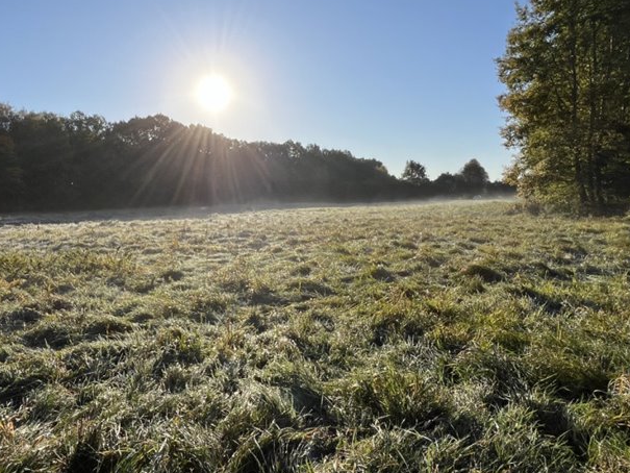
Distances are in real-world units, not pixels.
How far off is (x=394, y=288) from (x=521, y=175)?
57.4ft

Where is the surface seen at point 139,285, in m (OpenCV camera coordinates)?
(-2.82, 0.79, 5.37)

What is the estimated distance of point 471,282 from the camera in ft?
18.4

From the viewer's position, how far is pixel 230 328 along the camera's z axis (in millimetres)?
3768

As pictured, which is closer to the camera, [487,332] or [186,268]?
[487,332]

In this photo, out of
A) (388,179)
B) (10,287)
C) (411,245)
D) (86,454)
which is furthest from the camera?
(388,179)

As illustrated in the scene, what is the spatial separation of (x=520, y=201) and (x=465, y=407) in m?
21.3

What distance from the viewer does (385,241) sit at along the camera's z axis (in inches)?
379

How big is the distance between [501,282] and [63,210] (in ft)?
117

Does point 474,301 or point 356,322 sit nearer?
point 356,322

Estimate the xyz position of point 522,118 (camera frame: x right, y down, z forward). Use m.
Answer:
(9.62, -5.64, 19.85)

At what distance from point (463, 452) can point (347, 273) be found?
4.29 m

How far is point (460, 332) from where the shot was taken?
3721mm

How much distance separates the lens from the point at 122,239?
9.95 metres

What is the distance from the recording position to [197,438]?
202 centimetres

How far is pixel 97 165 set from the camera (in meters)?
36.7

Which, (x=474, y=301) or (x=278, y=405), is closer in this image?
(x=278, y=405)

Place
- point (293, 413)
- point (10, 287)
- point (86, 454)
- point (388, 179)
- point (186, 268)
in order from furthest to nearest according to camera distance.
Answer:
point (388, 179) → point (186, 268) → point (10, 287) → point (293, 413) → point (86, 454)

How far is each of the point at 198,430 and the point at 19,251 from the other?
25.9 ft

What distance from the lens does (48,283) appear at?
506cm

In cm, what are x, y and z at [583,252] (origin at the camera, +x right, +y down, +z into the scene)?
(503, 35, 808)

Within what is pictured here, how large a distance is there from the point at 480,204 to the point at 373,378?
25882mm

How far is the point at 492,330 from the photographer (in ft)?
12.5
